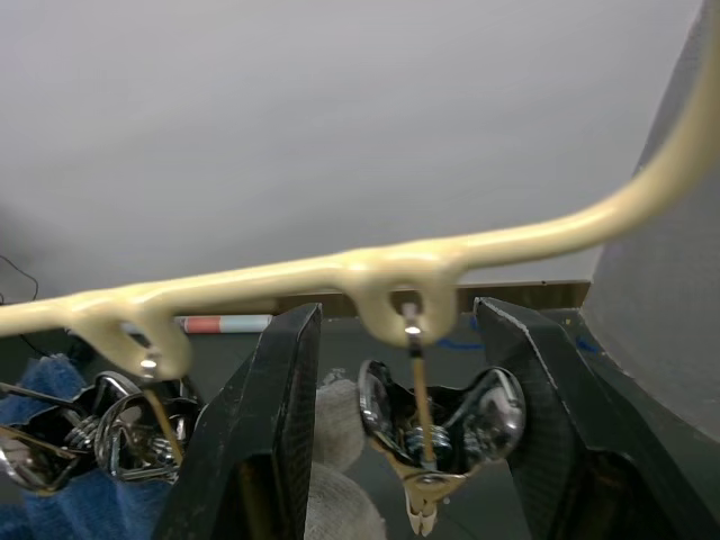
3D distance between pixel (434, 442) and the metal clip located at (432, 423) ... 0.3cm
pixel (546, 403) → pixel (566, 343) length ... 1.2cm
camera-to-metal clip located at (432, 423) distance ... 8.2cm
